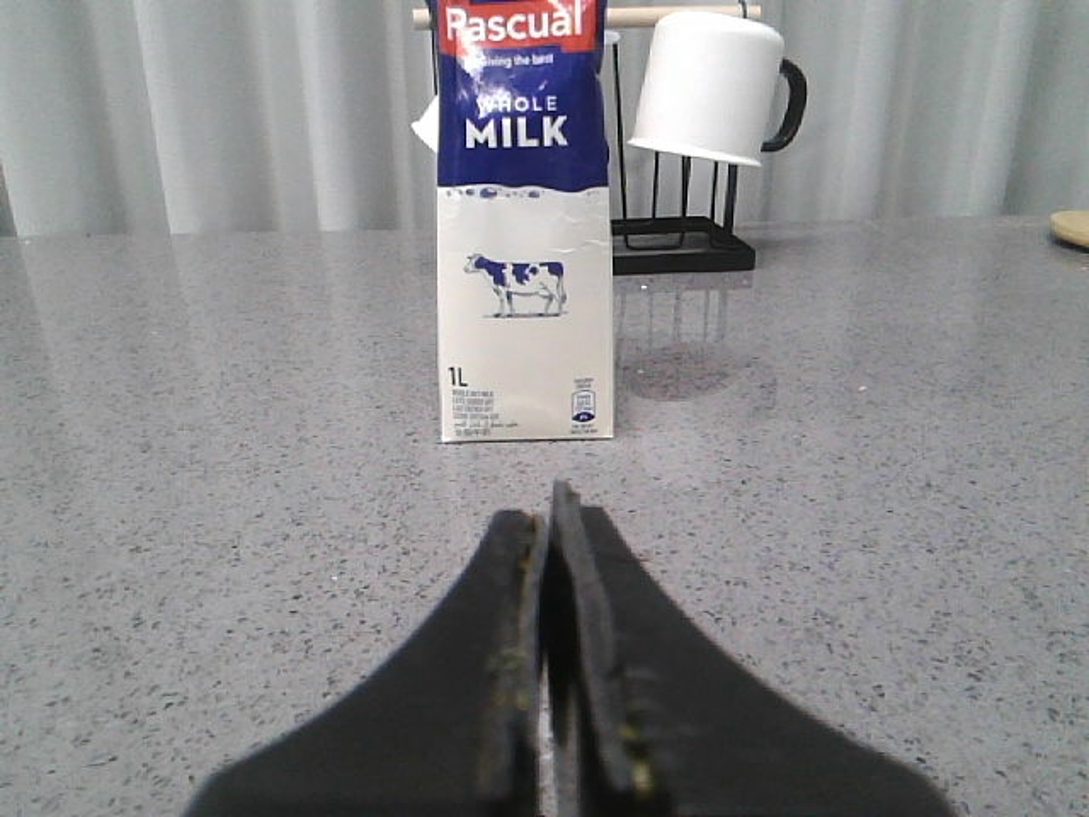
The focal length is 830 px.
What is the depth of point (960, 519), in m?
0.298
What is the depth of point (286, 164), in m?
0.764
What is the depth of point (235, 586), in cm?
26.8
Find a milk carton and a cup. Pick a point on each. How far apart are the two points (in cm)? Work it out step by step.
Milk carton: pixel (523, 152), depth ~ 30.3 cm
Cup: pixel (717, 67), depth ~ 53.3 cm
Gap across the image ~ 16.3 cm
Depth gap = 53.3 - 30.3 = 23.0 cm
Total distance = sqrt(gap across the image**2 + depth gap**2) = sqrt(16.3**2 + 23.0**2) = 28.2 cm
